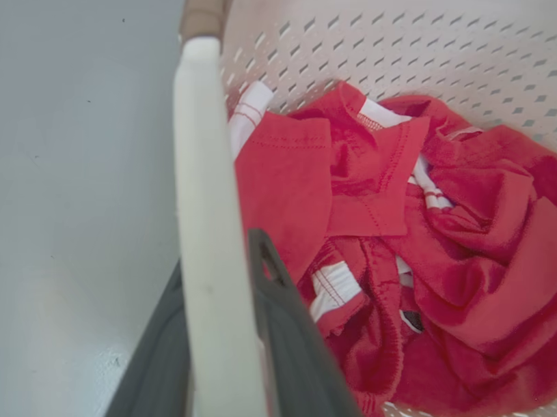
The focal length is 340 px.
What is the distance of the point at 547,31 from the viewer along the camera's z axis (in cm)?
20.1

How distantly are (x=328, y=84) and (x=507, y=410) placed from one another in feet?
0.695

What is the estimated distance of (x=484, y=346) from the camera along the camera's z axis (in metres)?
0.219

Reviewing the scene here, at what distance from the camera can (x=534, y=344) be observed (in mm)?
213

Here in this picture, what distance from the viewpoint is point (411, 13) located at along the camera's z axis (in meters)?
0.173

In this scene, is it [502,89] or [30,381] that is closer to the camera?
[30,381]

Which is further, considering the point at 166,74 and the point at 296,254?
the point at 166,74

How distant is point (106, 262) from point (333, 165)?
14.9cm

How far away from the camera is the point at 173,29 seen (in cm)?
22.9

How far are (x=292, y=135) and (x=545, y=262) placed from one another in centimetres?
16.3

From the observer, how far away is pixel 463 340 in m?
0.218

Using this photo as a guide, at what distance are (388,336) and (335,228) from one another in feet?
0.207

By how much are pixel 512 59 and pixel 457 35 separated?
50mm

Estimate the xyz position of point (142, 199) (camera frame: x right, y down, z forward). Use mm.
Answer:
(-88, -6, 206)

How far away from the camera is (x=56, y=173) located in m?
0.191

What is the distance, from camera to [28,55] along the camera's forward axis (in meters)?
0.193

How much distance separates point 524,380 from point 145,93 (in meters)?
0.291

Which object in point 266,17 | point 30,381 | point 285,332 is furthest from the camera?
point 30,381

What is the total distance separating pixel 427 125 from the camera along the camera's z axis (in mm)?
221

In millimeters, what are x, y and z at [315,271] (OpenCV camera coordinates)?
(19, 35, 190)

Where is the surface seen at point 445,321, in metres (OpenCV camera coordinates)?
(0.097, 0.066, 0.212)

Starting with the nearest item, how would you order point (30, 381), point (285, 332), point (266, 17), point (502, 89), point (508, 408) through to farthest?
point (285, 332)
point (266, 17)
point (30, 381)
point (508, 408)
point (502, 89)
